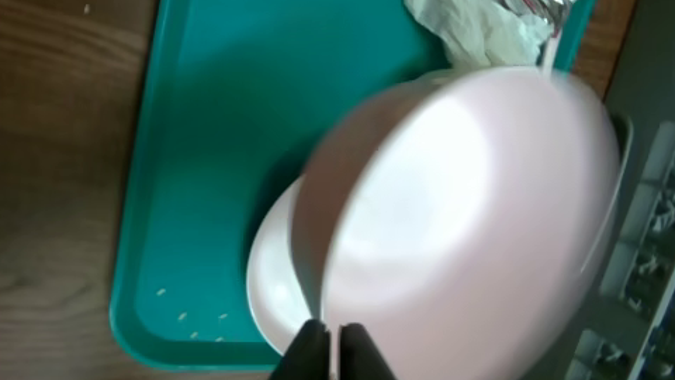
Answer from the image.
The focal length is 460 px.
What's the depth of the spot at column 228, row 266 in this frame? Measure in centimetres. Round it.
Around 32 cm
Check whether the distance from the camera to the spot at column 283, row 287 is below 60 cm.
Yep
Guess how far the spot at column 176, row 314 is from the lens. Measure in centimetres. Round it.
Around 32 cm
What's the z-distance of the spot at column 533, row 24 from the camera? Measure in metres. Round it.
Around 0.32 m
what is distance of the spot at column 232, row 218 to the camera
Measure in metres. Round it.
Around 0.31 m
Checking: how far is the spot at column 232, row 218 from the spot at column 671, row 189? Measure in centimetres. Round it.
Around 34 cm
